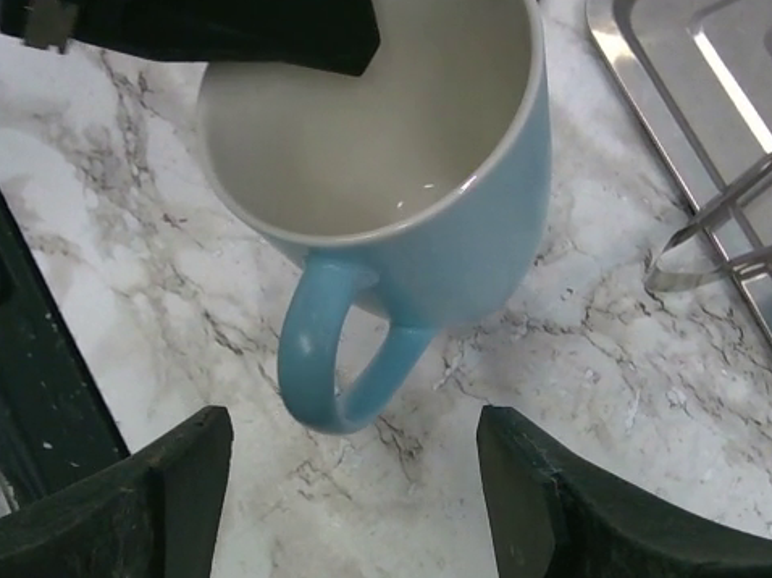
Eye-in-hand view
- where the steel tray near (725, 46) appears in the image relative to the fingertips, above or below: above
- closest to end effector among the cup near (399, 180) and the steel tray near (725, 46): cup
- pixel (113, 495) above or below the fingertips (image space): below
